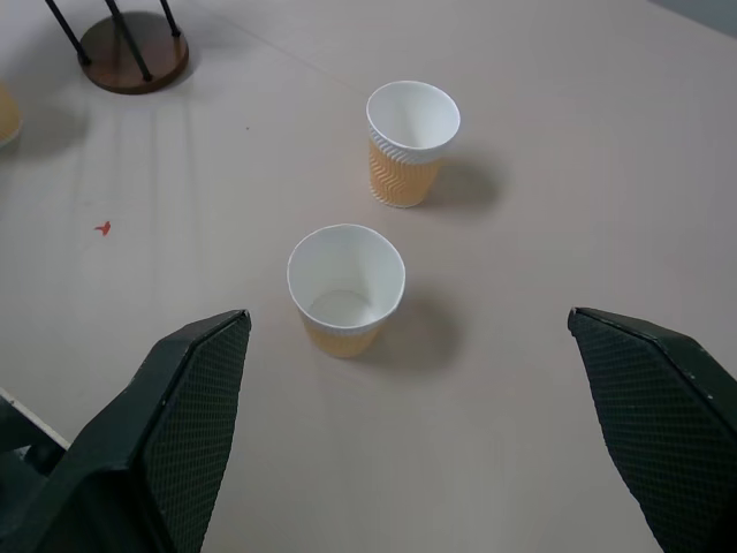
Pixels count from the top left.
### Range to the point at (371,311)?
Approx. 35.3 centimeters

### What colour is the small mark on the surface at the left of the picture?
Bright red

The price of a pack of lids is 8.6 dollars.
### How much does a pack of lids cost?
A pack of lids costs 8.6 dollars.

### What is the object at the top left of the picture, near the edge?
It is a round brown wooden disc with thin black rods rising from it.

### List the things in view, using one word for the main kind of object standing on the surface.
Cups

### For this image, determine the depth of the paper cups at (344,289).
Approx. 35.8 centimeters

